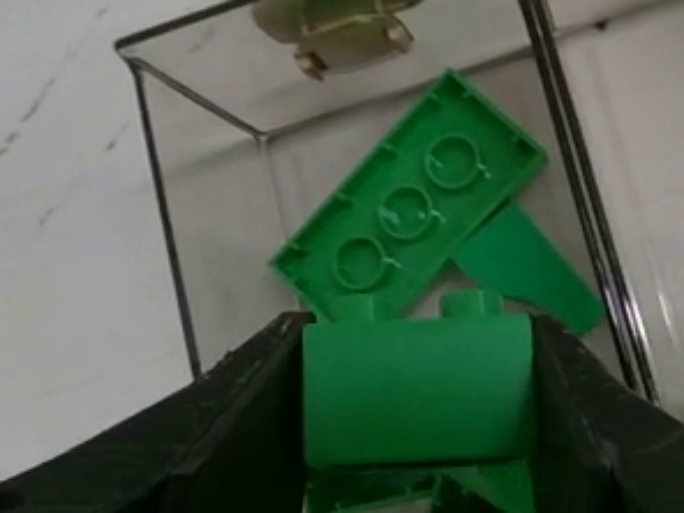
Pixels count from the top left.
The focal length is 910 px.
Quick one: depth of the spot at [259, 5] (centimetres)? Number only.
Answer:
18.0
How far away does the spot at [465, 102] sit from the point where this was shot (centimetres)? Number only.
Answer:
20.9
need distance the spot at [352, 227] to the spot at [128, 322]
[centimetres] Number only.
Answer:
7.1
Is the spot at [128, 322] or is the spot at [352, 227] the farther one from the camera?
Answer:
spot at [128, 322]
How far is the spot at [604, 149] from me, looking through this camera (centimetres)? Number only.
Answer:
21.0
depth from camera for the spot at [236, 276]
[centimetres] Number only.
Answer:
21.9
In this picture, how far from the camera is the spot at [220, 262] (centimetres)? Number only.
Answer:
21.3
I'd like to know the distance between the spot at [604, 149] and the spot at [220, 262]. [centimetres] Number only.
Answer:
9.4
